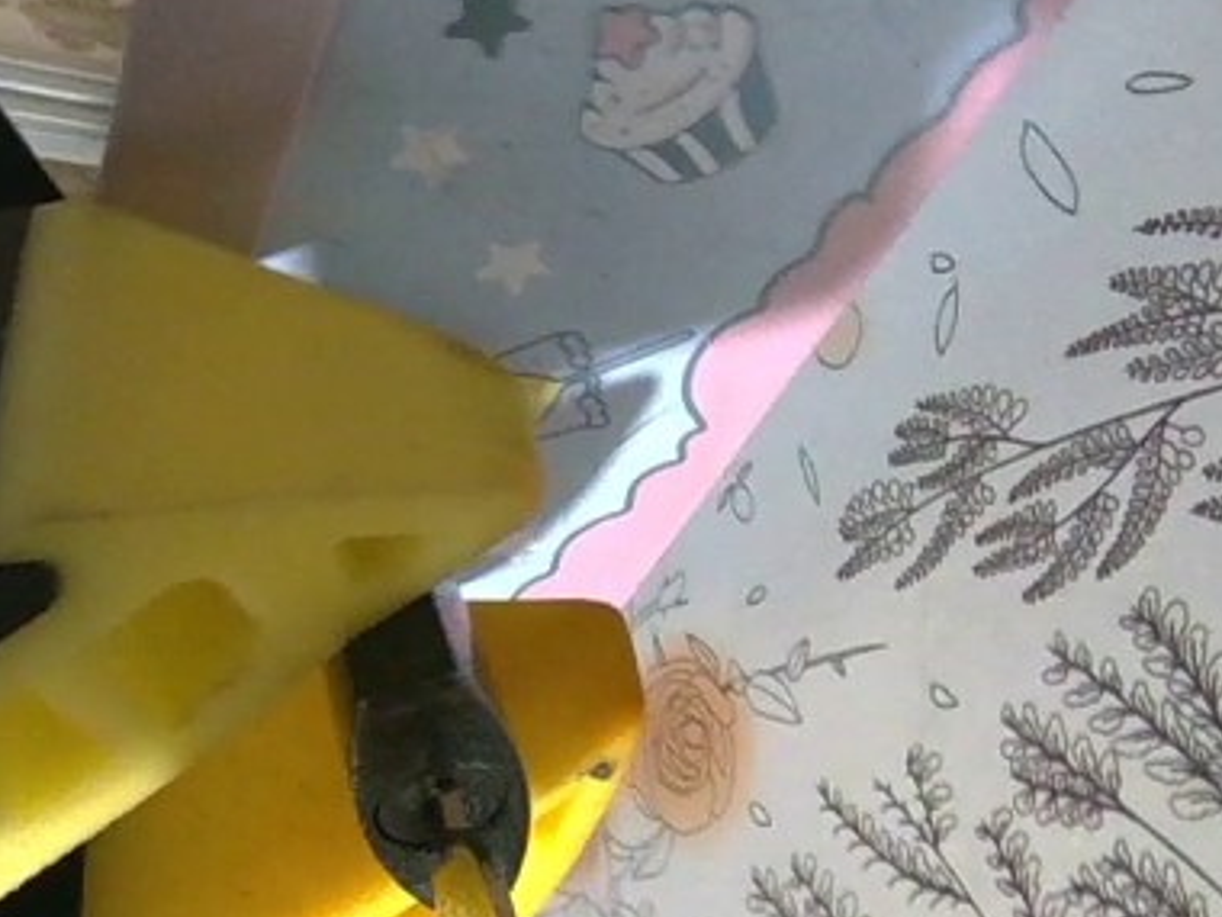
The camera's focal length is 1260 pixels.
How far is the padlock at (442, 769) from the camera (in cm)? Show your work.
Physical size ≈ 1.2 cm
Opposite edges: (356, 802), (512, 744)
Size in pixels = √((512 − 356)² + (802 − 744)²) = 166 px
Depth = focal length × physical size ÷ size in pixels = 1260 × 1.2 ÷ 166 = 9.1 cm
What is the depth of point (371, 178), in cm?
11.1
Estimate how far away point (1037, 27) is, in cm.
10.7
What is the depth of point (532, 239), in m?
0.116
